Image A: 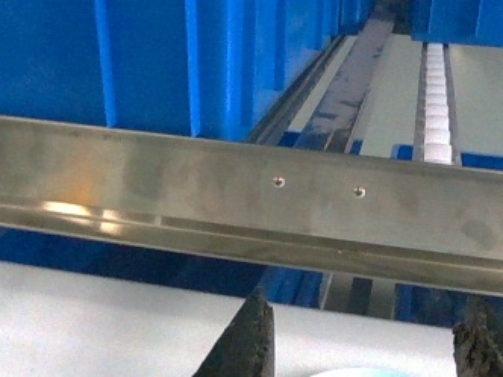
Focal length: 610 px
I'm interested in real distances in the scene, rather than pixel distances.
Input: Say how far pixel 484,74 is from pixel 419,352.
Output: Straight line: 0.458 m.
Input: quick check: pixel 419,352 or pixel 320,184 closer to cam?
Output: Pixel 320,184 is closest.
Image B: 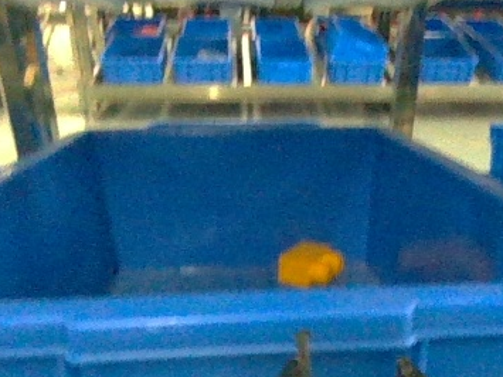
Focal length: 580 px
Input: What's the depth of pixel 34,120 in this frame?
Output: About 1.045 m from the camera.
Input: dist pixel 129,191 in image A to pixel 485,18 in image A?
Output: About 0.587 m, straight-line.
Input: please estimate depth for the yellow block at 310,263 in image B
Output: Approximately 0.623 m.
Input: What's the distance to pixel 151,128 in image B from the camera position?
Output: 0.679 m.
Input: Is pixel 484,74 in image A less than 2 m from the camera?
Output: Yes
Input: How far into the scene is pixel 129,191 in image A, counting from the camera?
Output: The camera is 0.466 m from pixel 129,191 in image A.
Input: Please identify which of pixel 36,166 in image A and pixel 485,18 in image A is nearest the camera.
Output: Pixel 36,166 in image A is nearer the lens.
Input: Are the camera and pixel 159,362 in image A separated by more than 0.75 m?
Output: No
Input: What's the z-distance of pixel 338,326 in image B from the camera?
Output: That's 0.197 m.
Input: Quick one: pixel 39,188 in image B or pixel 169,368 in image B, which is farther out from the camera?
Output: Pixel 39,188 in image B lies farther out.
